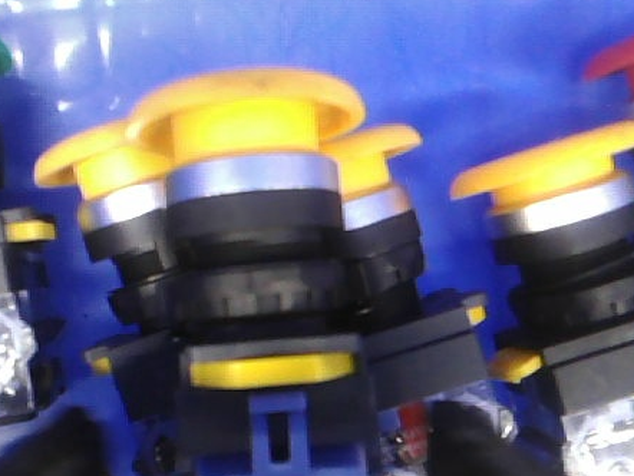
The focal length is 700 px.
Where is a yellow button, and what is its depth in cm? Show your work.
Position in the image: (363, 151)
Edges: (366, 129), (385, 185)
Size in the image = sqrt((385 - 366)^2 + (185 - 129)^2) = 59 px
Actual size ≈ 1.2 cm
Distance from the camera = focal length * actual size / size in the image = 700 * 1.2 / 59 = 14.2 cm
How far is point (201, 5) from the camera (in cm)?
16.4
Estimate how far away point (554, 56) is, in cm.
16.3
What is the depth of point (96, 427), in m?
0.108
